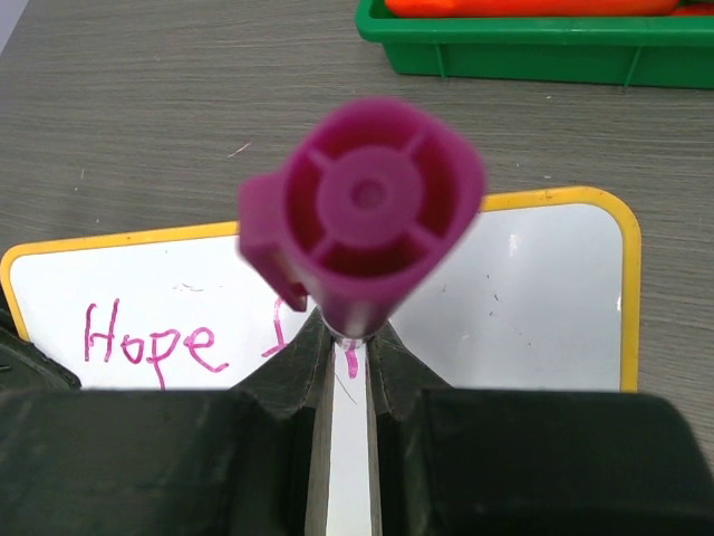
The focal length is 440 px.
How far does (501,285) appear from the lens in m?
0.166

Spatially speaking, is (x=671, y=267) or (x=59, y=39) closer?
(x=671, y=267)

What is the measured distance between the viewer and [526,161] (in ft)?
0.995

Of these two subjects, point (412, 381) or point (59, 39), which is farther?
point (59, 39)

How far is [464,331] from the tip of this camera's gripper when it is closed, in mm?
52

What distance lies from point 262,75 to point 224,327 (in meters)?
0.292

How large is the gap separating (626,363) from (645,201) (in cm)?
15.7

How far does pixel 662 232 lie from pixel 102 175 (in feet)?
1.567

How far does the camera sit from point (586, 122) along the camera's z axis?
298 millimetres

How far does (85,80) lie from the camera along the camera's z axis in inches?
19.23

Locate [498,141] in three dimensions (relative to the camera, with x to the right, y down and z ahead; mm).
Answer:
(100, -91, 314)

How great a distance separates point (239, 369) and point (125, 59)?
438 millimetres

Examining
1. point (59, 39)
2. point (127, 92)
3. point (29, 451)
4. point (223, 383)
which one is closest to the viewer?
point (29, 451)

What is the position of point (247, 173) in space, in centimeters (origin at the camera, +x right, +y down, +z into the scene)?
(-9.6, -8.1, 37.5)

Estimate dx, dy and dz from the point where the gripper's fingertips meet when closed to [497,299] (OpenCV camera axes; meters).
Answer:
(0.056, -0.006, 0.018)

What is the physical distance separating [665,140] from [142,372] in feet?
1.122

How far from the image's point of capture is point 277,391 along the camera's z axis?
0.079 meters

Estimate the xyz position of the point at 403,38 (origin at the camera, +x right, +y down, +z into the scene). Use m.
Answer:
(0.031, -0.158, 0.299)

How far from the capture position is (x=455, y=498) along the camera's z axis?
0.106ft

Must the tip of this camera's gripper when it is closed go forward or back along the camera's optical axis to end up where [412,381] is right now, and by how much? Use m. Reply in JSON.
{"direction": "back", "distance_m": 0.064}

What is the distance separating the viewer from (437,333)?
6.97 inches

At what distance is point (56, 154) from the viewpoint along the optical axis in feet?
1.527

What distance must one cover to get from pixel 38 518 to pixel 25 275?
0.808ft

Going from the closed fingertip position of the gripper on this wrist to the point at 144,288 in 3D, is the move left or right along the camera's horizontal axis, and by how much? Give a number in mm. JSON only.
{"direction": "left", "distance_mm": 99}

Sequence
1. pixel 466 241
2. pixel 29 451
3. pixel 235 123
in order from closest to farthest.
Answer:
pixel 29 451 → pixel 466 241 → pixel 235 123

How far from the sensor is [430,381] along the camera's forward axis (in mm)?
85

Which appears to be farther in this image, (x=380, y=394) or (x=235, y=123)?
(x=235, y=123)
